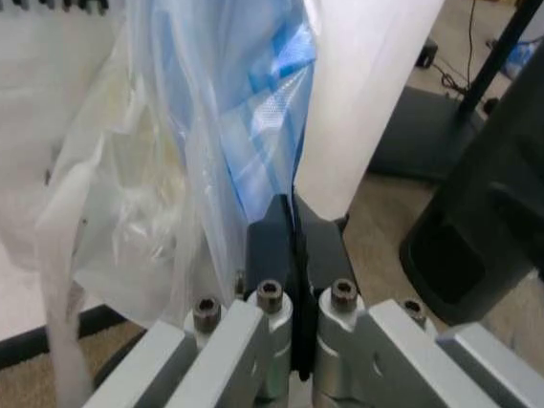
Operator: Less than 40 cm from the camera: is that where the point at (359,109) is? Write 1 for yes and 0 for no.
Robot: 0
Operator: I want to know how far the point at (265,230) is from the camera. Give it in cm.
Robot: about 11.8 cm
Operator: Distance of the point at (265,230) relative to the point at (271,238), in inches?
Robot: about 0.2 in
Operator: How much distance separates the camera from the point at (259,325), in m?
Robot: about 0.078 m
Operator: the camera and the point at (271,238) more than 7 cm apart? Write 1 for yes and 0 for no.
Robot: 1
